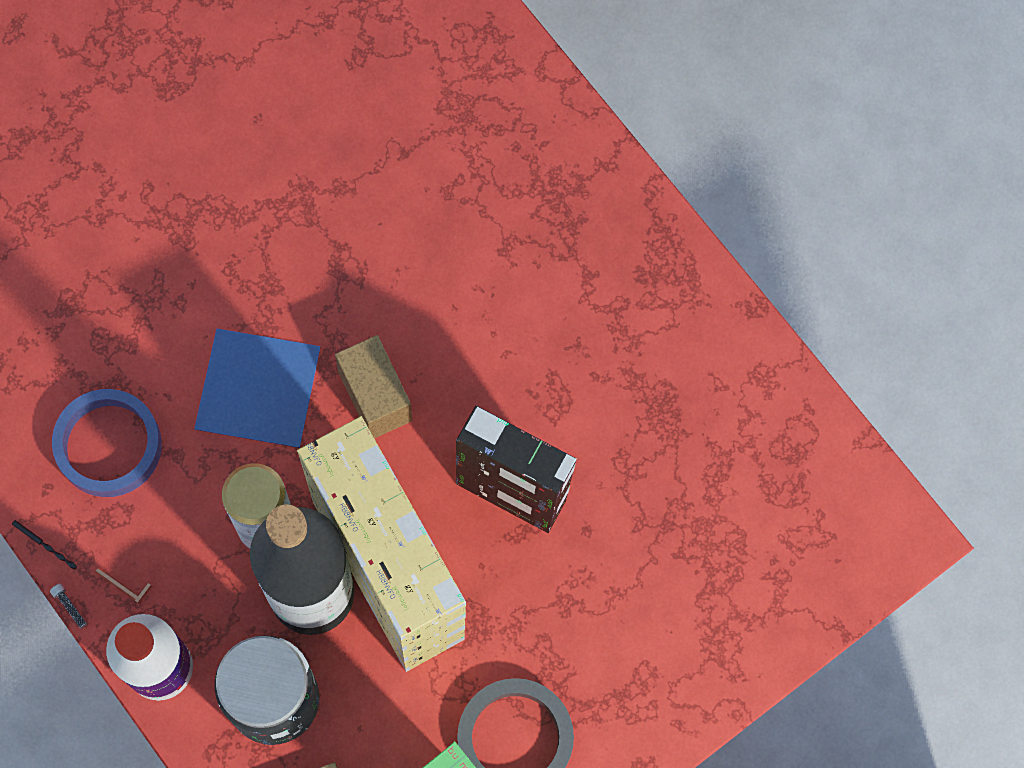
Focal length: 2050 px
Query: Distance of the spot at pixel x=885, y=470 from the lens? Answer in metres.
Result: Approx. 1.9 m.
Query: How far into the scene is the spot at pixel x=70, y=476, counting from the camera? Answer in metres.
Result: Approx. 1.8 m.
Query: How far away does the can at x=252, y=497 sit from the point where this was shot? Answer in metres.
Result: Approx. 1.7 m.
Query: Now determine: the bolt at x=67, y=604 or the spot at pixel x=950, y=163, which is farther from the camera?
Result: The spot at pixel x=950, y=163.
